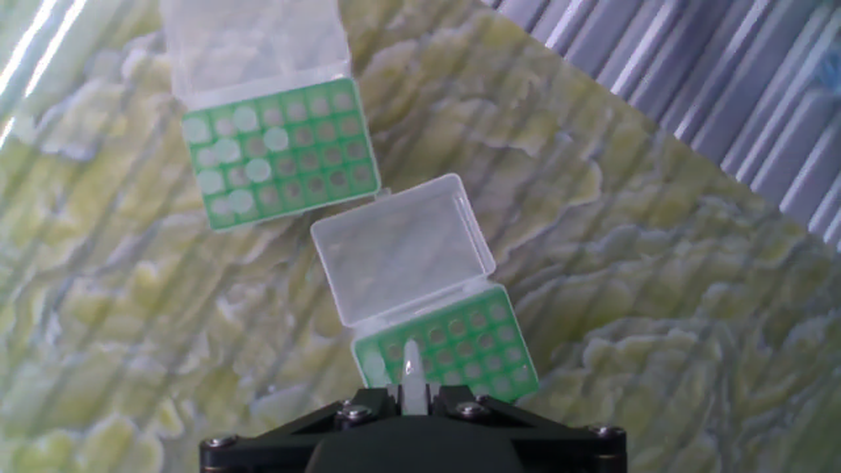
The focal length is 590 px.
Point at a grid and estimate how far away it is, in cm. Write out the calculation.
Location: (281, 153)
Endpoints: (196, 173), (367, 135)
Size in pixels = √((367 - 196)² + (173 - 135)²) = 175 px
True size ≈ 12.0 cm
Distance from the camera = focal length × true size / size in pixels = 590 × 12.0 / 175 = 40.5 cm
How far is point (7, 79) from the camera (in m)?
0.519
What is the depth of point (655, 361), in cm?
60.6
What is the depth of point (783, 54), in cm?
60.6
